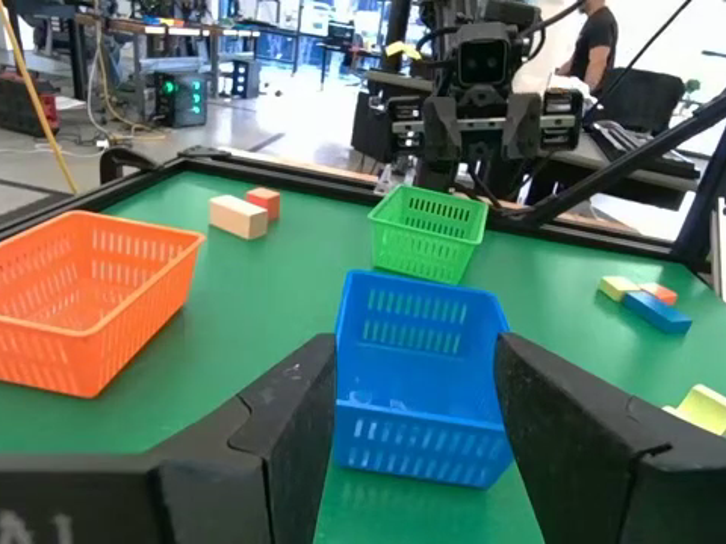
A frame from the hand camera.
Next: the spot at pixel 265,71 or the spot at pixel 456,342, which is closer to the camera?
the spot at pixel 456,342
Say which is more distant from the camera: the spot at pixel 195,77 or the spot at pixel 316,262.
the spot at pixel 195,77
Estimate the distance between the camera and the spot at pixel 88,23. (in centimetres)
370.4 centimeters
